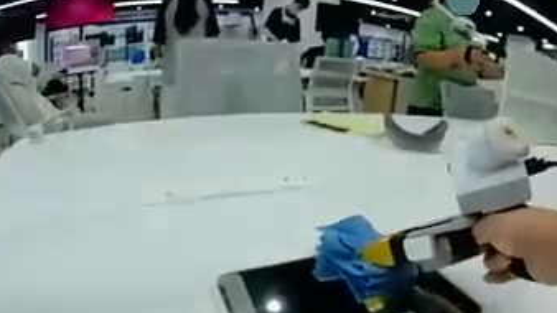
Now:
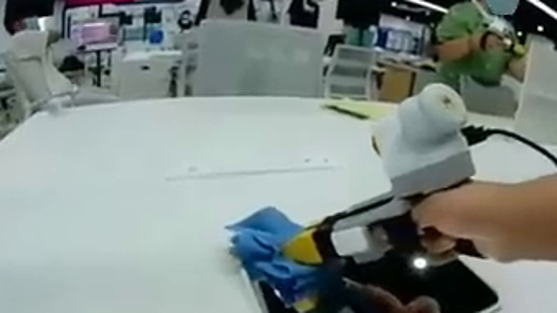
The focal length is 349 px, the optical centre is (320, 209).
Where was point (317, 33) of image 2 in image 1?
[298, 47]
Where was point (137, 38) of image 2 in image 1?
[119, 59]
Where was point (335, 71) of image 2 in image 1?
[317, 84]
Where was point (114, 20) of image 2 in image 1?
[95, 42]
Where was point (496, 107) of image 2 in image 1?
[480, 111]
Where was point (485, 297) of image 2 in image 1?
[474, 306]
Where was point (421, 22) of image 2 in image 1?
[401, 29]
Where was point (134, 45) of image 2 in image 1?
[116, 66]
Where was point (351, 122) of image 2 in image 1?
[333, 136]
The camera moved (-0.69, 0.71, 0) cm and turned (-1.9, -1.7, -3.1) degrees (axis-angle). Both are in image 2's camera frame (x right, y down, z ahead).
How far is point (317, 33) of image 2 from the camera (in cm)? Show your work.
Match in image 1: (298, 47)
Lens distortion: too large to triangulate
Depth ≈ 113.6 cm
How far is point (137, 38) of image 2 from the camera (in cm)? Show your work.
Match in image 1: (119, 59)
Lens distortion: too large to triangulate
Depth ≈ 492.9 cm
